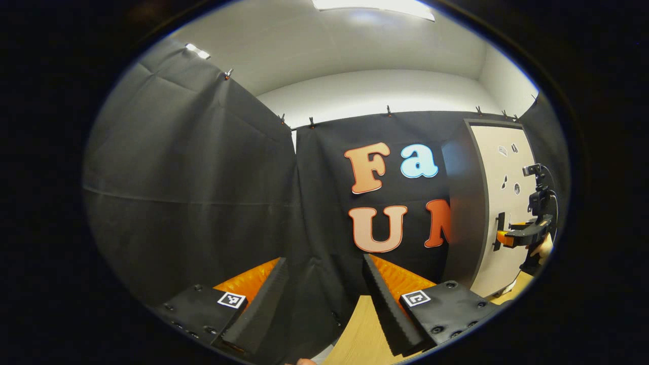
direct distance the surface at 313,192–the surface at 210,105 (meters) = 0.838
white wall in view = yes
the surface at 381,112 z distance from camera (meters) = 1.050
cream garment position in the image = not in the image
